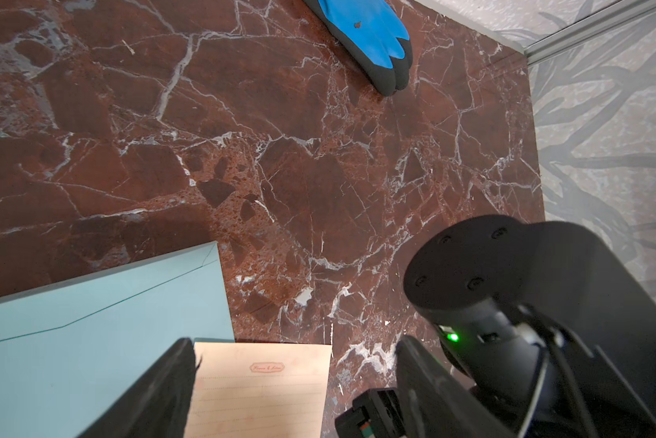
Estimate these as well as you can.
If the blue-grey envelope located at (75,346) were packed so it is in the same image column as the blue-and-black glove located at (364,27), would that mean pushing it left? no
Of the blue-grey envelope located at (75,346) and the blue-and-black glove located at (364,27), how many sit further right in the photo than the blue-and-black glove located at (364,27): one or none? none
